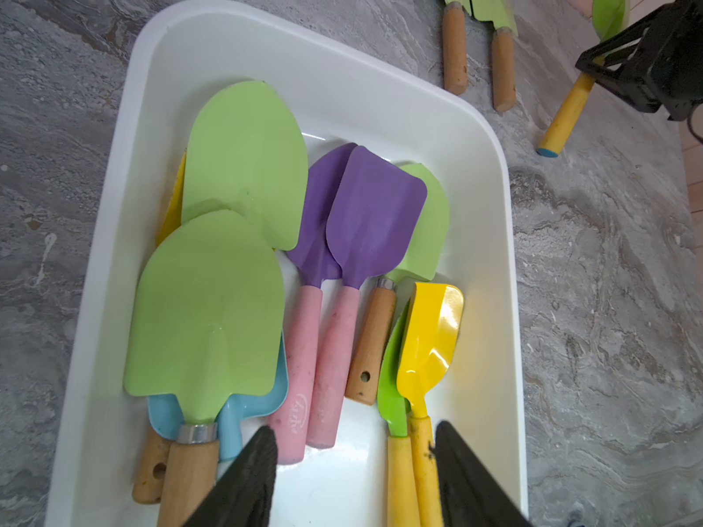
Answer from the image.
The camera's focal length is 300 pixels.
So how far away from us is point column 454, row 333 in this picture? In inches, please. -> roughly 9.6 in
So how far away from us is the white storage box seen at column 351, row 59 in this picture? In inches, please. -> roughly 7.4 in
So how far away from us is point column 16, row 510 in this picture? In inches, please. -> roughly 5.8 in
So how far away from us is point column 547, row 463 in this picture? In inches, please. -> roughly 11.9 in
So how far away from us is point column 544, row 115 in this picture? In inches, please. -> roughly 15.1 in
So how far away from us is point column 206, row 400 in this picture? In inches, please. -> roughly 5.8 in
